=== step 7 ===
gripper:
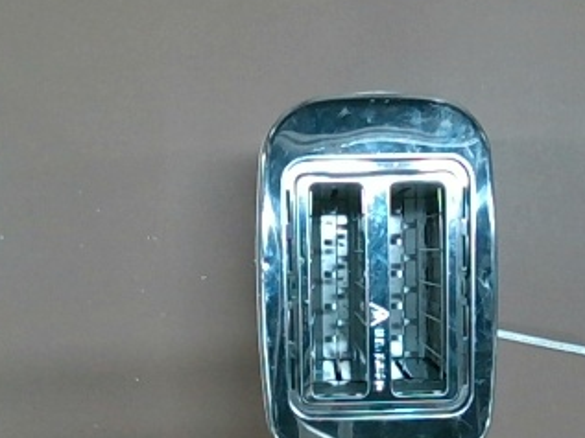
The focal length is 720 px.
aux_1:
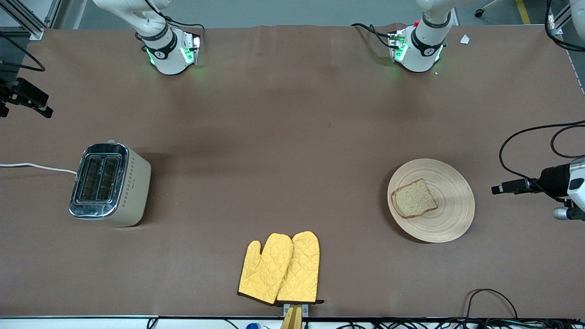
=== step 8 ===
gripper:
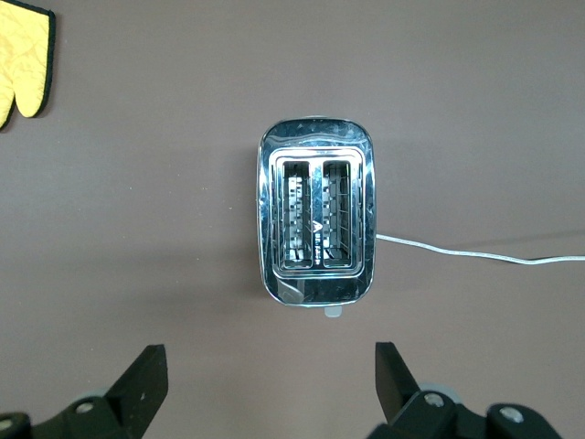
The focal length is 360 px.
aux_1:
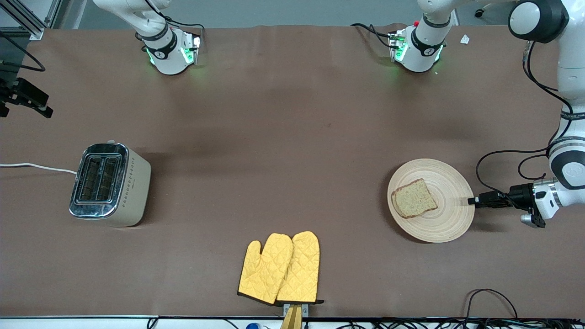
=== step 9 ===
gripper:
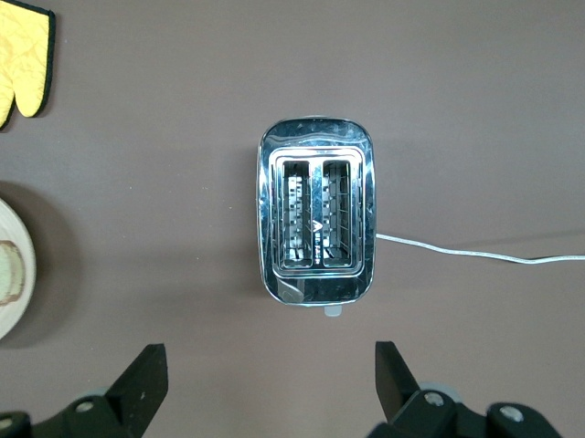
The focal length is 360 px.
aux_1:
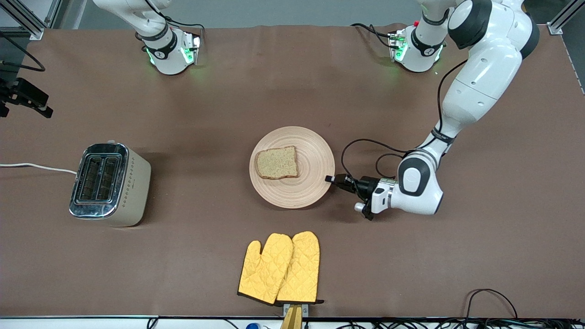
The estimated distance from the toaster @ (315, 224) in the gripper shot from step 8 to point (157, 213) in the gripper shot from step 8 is 12.6 inches.
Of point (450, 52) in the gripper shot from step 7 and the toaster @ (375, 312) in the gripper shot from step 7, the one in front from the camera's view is the toaster @ (375, 312) in the gripper shot from step 7.
